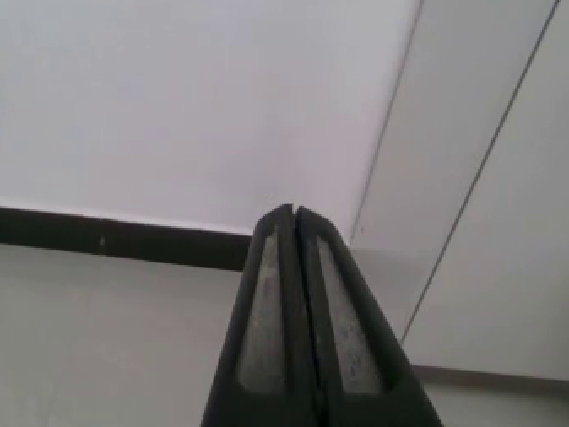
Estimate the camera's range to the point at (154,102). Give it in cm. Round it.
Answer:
Around 61 centimetres.
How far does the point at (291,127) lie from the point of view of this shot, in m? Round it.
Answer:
Around 0.63 metres.
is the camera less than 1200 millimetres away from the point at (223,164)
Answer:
Yes.
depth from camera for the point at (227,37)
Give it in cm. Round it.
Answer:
Around 57 centimetres.
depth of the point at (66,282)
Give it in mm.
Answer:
Around 671 millimetres.
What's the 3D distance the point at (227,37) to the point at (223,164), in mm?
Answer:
Around 148 millimetres.
